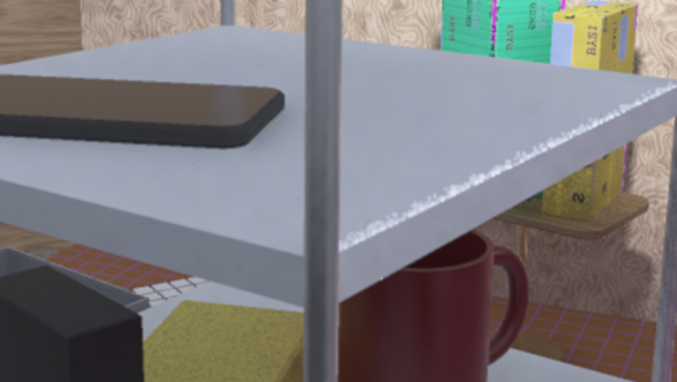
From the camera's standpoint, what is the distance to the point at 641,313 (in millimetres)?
1089

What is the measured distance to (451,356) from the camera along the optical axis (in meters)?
0.49

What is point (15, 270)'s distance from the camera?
1072mm

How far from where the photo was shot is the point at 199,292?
0.69m

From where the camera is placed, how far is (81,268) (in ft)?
3.94

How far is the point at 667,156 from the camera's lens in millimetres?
1039

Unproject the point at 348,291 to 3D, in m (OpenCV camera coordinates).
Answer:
(0.003, 0.027, 0.305)

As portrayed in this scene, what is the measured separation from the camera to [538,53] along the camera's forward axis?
909mm

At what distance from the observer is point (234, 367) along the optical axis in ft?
1.68

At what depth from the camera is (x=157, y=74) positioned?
52.5 cm
